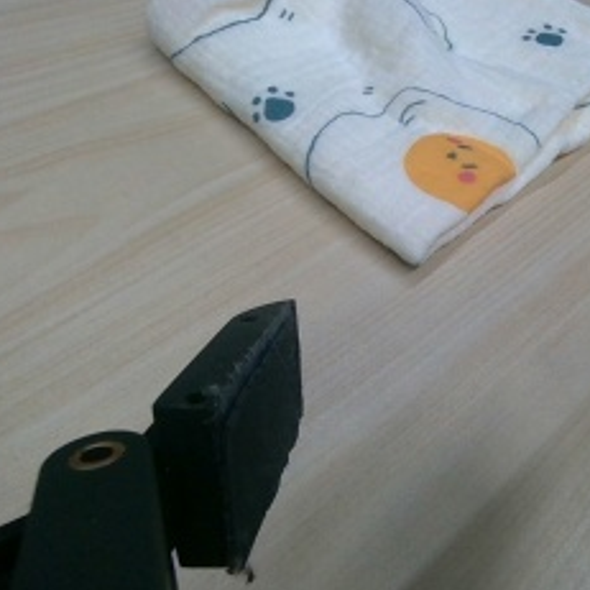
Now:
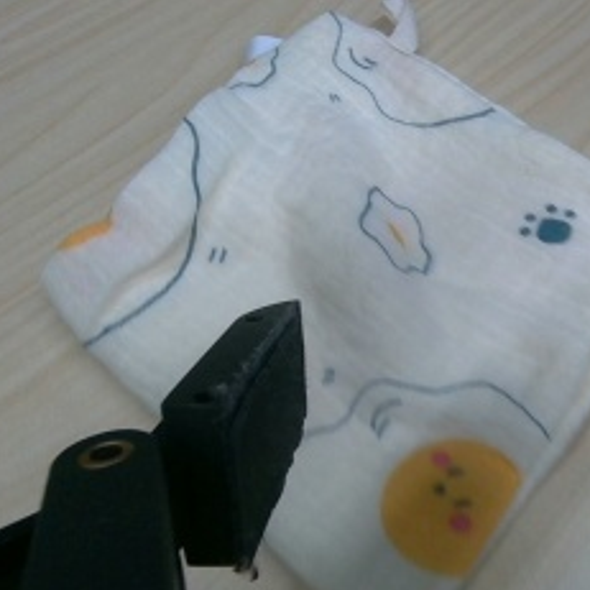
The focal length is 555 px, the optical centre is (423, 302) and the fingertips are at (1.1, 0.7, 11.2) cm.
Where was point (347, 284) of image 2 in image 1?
[389, 30]
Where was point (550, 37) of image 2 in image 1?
out of view
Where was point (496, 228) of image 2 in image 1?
[505, 34]
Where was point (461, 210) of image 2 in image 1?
[478, 22]
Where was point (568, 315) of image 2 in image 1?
[557, 82]
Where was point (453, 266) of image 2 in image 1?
[471, 51]
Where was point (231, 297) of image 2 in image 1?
[294, 42]
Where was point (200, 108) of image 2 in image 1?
out of view
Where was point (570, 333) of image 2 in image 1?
[559, 89]
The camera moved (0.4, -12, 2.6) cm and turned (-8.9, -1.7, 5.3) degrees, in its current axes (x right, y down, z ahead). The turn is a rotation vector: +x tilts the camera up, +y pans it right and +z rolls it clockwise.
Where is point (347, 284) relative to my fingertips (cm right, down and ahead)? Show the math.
Match in image 1: (389, 30)
Lens distortion: small
Without the rotation = (389, 30) rotated by (8.9, 1.7, -5.3) degrees = (372, -82)
Parallax in y = -82 - 284 = -366 px
Pixels from centre = -82 - 302 = -384 px
Depth = (focal length * move down - pixels from centre * move ahead) / parallax = (555 * (-12) - (-384) * 2.6) / (-366) = (-6660 - (-998.4)) / (-366) = -5661.6 / (-366) = 15.5 cm
Right of the camera = (x - centre x) * depth / focal length = (347 - 423) * 15.5 / 555 = -2.1 cm
Down from the camera = (y - centre y) * depth / focal length = (284 - 302) * 15.5 / 555 = -0.5 cm
From the fingertips = (right, down, depth) - fingertips = (-2.1, -0.5, 15.5) - (1.1, 0.7, 11.2) = (-3.2, -1.2, 4.3) cm
Between the fingers? no
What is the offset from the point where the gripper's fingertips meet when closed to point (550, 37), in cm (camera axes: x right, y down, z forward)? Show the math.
Match in image 1: out of view, so can't triangulate
Depth ~ 23.7 cm
Right of the camera ~ 5.4 cm
Down from the camera ~ -11.5 cm
From the fingertips = (right, down, depth) - fingertips = (5.4, -11.5, 23.7) - (1.1, 0.7, 11.2) = (4.3, -12.2, 12.5) cm
Between the fingers? no
